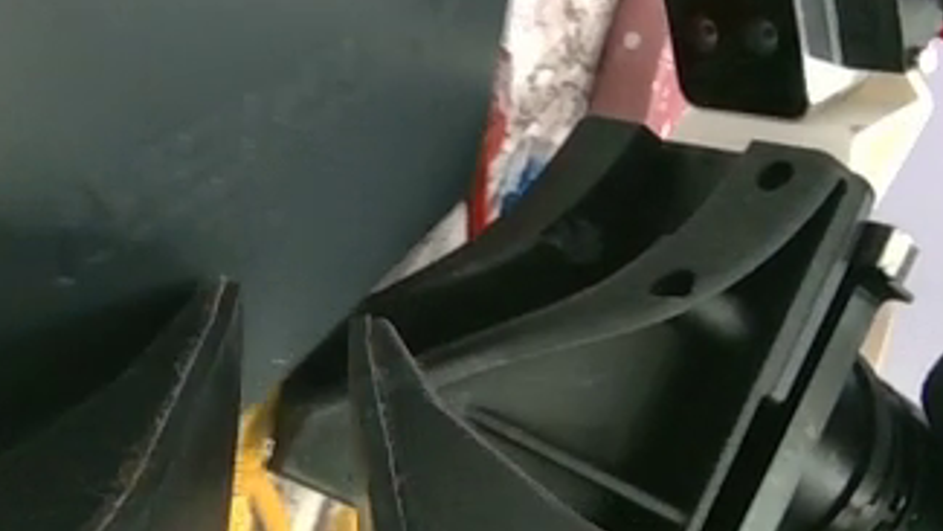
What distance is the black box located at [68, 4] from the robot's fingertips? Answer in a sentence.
The Euclidean distance from the gripper fingertips to the black box is 0.059 m.
